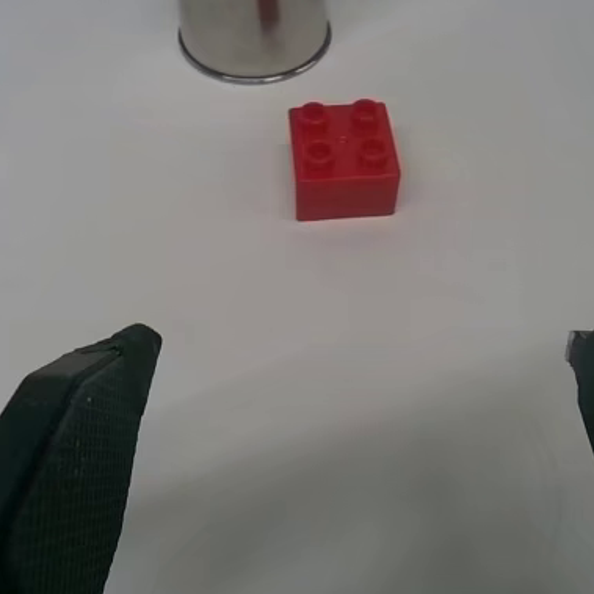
Please tell me the depth of the block at (347, 168) as seen from the camera. (Unit: inches) A rough figure will do.

7

Am I right that the block at (347, 168) is wider than 2 inches?

Nope

